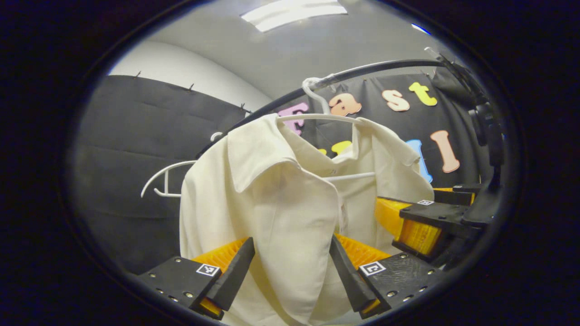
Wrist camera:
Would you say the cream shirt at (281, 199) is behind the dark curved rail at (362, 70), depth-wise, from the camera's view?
no
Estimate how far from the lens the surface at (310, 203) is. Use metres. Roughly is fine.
0.13 metres
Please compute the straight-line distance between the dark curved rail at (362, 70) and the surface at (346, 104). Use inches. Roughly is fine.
35 inches
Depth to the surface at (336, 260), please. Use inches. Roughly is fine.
4 inches
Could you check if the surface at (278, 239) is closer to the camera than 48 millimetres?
no
